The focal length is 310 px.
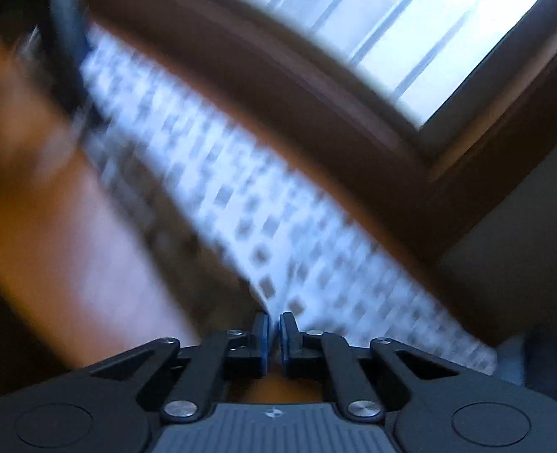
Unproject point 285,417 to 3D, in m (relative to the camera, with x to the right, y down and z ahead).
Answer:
(0.001, 0.036, 0.051)

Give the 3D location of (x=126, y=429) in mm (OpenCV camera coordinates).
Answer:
(-28, 37, 43)

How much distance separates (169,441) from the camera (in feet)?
0.138

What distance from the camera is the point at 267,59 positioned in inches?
17.32

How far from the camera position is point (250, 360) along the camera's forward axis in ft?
0.276

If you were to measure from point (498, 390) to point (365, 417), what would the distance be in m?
0.033

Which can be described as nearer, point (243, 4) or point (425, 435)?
point (425, 435)

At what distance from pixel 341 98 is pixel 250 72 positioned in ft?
0.493

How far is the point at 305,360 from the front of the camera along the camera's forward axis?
88mm

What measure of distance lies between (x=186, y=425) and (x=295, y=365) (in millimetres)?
48

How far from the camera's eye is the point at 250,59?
1.455 feet

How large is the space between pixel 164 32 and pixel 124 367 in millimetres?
544

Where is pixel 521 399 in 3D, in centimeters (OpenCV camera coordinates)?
(5.3, 3.6, 4.4)

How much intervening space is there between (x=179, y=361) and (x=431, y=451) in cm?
6.8

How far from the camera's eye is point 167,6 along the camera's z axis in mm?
411

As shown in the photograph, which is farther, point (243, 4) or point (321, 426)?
point (243, 4)

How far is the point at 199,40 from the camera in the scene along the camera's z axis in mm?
438

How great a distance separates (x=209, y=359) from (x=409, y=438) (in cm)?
5.2

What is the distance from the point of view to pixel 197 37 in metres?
0.435

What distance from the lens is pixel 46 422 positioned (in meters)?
0.038
